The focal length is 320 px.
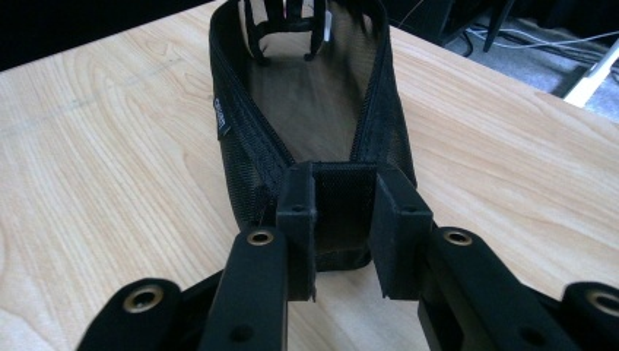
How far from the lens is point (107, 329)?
51mm

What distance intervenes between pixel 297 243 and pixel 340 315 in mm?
85

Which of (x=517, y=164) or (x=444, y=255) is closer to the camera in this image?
(x=444, y=255)

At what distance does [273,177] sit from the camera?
0.100 meters

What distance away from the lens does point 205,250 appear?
16.2cm

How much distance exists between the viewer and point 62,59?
26.9cm

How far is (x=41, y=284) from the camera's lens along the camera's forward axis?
14.8 cm

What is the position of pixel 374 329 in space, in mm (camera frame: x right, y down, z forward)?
(29, 69, 140)

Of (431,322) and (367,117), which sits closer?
(431,322)

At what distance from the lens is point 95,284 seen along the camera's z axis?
0.488 ft

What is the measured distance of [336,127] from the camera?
22.1 centimetres

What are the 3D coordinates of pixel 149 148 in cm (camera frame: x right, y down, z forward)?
(-10.4, -1.7, 20.6)

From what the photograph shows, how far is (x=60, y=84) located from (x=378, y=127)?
262 millimetres

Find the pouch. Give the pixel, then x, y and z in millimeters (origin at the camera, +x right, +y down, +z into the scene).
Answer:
[307,110], at (-1, -47, 232)

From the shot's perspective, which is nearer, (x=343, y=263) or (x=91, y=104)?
(x=343, y=263)

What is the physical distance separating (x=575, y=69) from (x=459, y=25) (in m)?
0.548

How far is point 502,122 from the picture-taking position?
234 millimetres

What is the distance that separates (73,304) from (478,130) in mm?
260
